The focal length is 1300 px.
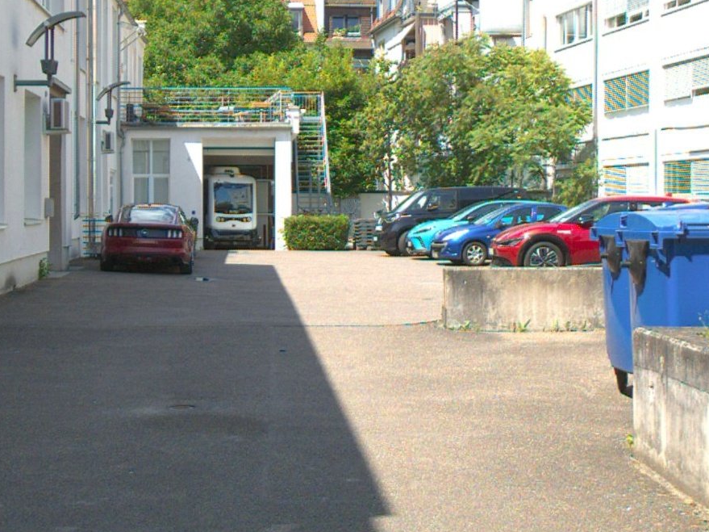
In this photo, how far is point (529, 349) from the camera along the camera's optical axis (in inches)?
501

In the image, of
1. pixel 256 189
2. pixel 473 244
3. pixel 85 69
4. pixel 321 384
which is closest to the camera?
pixel 321 384

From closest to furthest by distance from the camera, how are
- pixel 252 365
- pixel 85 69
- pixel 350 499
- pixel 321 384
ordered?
pixel 350 499 < pixel 321 384 < pixel 252 365 < pixel 85 69

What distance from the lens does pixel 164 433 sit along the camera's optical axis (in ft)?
27.6

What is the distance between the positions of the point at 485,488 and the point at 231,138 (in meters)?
37.4

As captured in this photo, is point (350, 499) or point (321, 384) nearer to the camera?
point (350, 499)

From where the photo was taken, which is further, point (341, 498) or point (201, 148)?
point (201, 148)

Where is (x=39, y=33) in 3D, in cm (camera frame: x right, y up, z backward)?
(-497, 349, -2013)

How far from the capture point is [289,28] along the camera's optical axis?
246 feet

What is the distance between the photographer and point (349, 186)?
54291 mm

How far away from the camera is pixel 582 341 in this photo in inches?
522

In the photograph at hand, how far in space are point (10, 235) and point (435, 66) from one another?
31982 millimetres

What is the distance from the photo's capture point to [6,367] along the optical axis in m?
11.7

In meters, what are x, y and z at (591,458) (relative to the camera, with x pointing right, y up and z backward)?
(1.30, -1.01, -7.36)

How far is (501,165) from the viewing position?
51.3 metres

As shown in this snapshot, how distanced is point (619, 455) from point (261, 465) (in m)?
2.01

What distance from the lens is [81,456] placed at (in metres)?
7.60

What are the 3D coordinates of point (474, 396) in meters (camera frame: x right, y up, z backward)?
(0.89, -0.93, -9.89)

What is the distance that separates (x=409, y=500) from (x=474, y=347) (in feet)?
21.5

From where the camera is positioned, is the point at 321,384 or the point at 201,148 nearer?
the point at 321,384

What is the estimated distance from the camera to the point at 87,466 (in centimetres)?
726

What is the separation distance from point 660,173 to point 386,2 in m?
35.0

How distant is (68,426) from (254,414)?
130 cm
